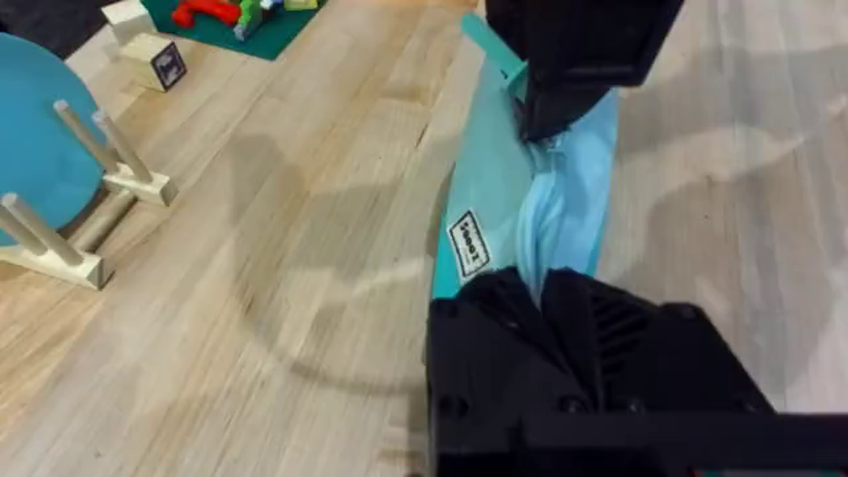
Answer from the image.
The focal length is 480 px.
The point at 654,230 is 0.0 cm above the table.
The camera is 25.8 cm above the table.
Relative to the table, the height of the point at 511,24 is 14.9 cm.
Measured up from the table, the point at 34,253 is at 2.0 cm.
